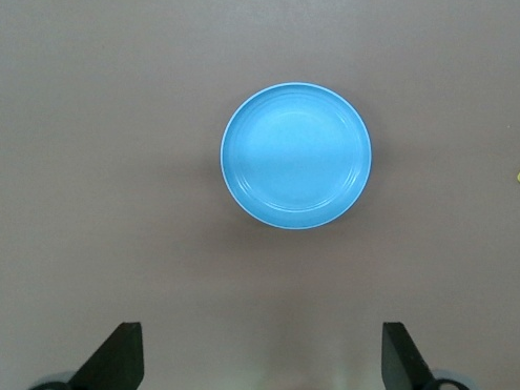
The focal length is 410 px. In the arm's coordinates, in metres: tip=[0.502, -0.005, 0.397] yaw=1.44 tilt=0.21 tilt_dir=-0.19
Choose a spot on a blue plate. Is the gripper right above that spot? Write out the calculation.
Blue plate: at (296, 151)
Spot straight below the gripper: (284, 135)
Error right in the picture ~ 0.016 m
Error up in the picture ~ -0.023 m
Picture right, in the arm's axes = (cos(yaw), sin(yaw)) = (cos(1.44), sin(1.44)) = (0.130, 0.991)
Picture up, in the arm's axes = (-sin(yaw), cos(yaw)) = (-0.991, 0.130)
Move = error right * picture right + error up * picture up = 0.016 * (0.130, 0.991) + (-0.023) * (-0.991, 0.130) = (0.025, 0.013) m
Target = tip + move = (0.502, -0.005) + (0.025, 0.013) = (0.527, 0.008) m
Length of the move = sqrt(0.025**2 + 0.013**2) = 0.028 m
Lined up (within 0.02 m)? 0.028 >= 0.02, so no
